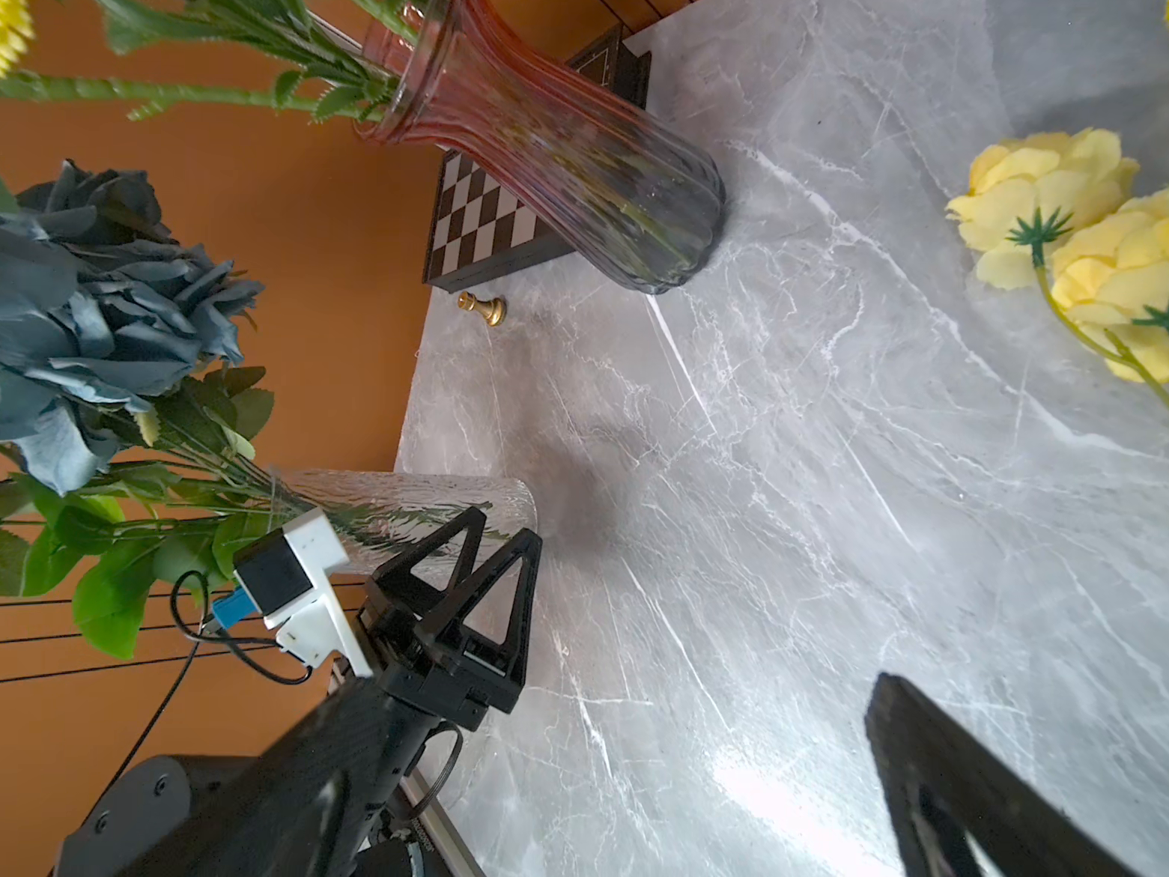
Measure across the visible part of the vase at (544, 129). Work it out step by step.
Physical size ≈ 21.8 cm
Opposite edges: (370, 28), (720, 231)
Size in pixels = sqrt((720 - 370)^2 + (231 - 28)^2) = 405 px
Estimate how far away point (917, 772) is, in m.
0.080
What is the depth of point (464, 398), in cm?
57.4
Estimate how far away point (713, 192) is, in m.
0.334
